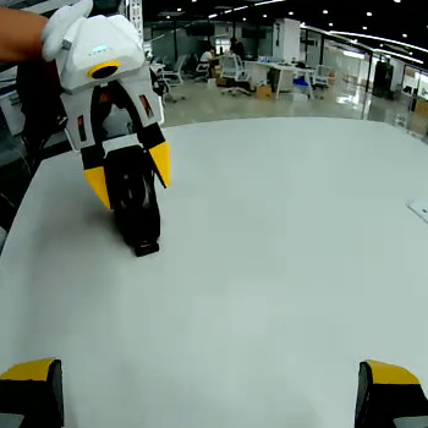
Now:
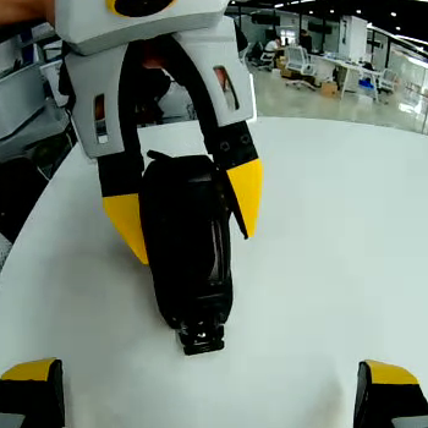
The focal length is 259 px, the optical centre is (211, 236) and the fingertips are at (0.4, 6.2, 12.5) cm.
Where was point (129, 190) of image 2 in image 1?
[98, 165]
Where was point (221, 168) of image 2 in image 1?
[146, 149]
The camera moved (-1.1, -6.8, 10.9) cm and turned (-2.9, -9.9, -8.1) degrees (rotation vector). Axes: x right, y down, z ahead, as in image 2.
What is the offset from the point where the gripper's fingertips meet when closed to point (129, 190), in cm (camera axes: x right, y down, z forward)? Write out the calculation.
Same point in image 1: (98, 165)
Lens distortion: too large to triangulate
Estimated depth ≈ 13.1 cm
Right of the camera ≈ -4.3 cm
Down from the camera ≈ -2.4 cm
Offset = (right, down, depth) - fingertips = (-4.3, -2.4, 13.1) - (0.4, 6.2, 12.5) = (-4.7, -8.6, 0.6) cm
Between the fingers? no
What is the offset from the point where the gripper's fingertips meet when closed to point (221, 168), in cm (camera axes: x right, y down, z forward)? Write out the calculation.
Same point in image 1: (146, 149)
Lens distortion: too large to triangulate
Estimated depth ≈ 13.4 cm
Right of the camera = (x - centre x) * depth / focal length = (221 - 211) * 13.4 / 259 = 0.5 cm
Down from the camera = (y - centre y) * depth / focal length = (168 - 236) * 13.4 / 259 = -3.5 cm
Offset = (right, down, depth) - fingertips = (0.5, -3.5, 13.4) - (0.4, 6.2, 12.5) = (0.1, -9.7, 0.9) cm
Between the fingers? no
